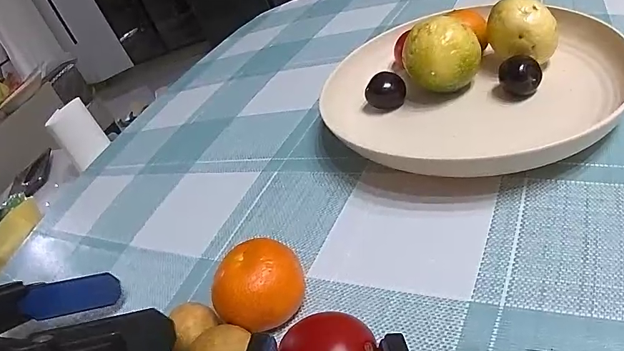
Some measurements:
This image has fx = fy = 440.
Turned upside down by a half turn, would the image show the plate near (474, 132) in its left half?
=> yes
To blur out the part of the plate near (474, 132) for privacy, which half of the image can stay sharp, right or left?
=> left
